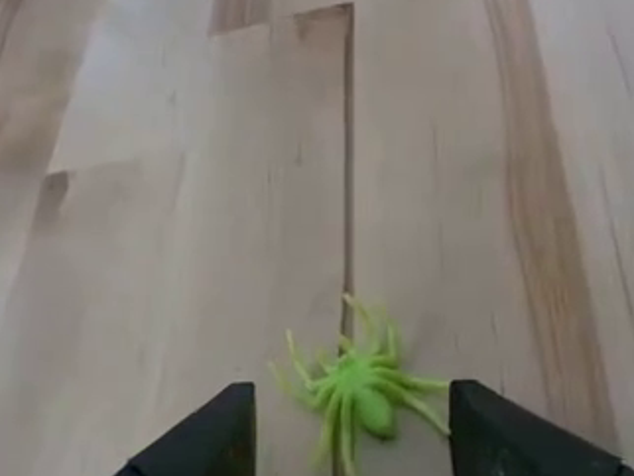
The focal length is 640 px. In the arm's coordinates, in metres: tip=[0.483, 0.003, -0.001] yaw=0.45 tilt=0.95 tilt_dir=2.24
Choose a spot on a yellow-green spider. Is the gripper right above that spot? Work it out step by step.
Yellow-green spider: at (355, 384)
Spot straight below the gripper: (362, 422)
Error right in the picture ≈ -0.001 m
Error up in the picture ≈ 0.007 m
Picture right, in the arm's axes = (cos(yaw), sin(yaw)) = (cos(0.45), sin(0.45)) = (0.900, 0.435)
Picture up, in the arm's axes = (-sin(yaw), cos(yaw)) = (-0.435, 0.900)
Move = error right * picture right + error up * picture up = -0.001 * (0.900, 0.435) + 0.007 * (-0.435, 0.900) = (-0.004, 0.006) m
New position = tip + move = (0.483, 0.003) + (-0.004, 0.006) = (0.479, 0.009) m
Length of the move = sqrt((-0.004)^2 + 0.006^2) = 0.007 m
Lined up (within 0.02 m)? 0.007 < 0.02, so yes
